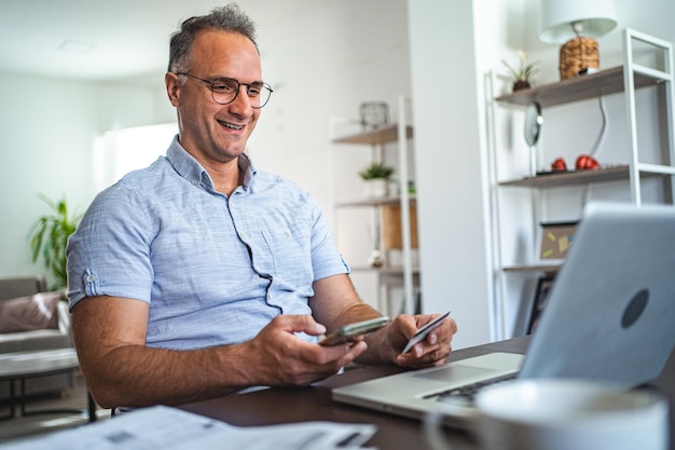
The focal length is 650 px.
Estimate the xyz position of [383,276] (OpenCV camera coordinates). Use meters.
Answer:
(0.28, 0.32, 3.97)

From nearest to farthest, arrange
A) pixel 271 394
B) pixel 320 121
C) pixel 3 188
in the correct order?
pixel 271 394, pixel 320 121, pixel 3 188

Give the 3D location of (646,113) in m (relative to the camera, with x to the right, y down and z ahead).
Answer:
(1.34, -0.48, 2.81)

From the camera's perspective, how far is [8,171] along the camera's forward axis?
6.54m

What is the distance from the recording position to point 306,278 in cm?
144

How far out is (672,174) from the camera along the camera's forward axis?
8.74 ft

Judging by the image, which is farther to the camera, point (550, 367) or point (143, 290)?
point (143, 290)

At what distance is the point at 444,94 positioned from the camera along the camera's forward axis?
3.13m

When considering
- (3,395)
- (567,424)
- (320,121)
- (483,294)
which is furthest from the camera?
(320,121)

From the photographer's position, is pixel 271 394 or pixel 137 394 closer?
pixel 271 394

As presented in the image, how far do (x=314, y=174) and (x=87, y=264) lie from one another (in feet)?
12.7

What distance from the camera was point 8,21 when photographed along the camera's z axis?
5.16 m

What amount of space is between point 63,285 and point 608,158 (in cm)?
561

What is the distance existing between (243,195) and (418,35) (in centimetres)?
211

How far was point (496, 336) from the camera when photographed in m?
3.01

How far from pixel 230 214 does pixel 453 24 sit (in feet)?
6.89

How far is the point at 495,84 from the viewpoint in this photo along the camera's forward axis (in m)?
3.06

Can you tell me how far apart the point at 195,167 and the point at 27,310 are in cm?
409

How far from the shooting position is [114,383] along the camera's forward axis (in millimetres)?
1028

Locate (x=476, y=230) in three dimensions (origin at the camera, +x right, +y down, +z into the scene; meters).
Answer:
(0.65, 0.03, 3.02)

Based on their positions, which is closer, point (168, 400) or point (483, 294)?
point (168, 400)

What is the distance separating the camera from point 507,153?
10.2ft

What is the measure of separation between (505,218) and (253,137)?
320 centimetres
